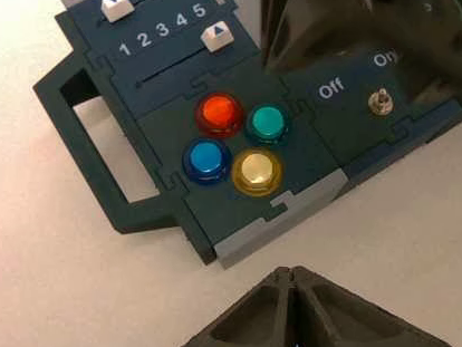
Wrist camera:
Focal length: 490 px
Q1. In the real world, how wide is the red button, in metres? Number only.
A1. 0.032

Q2. Tell me how far into the scene the red button sits, measured from the camera. Report lengths in metres. Number only.
A2. 0.323

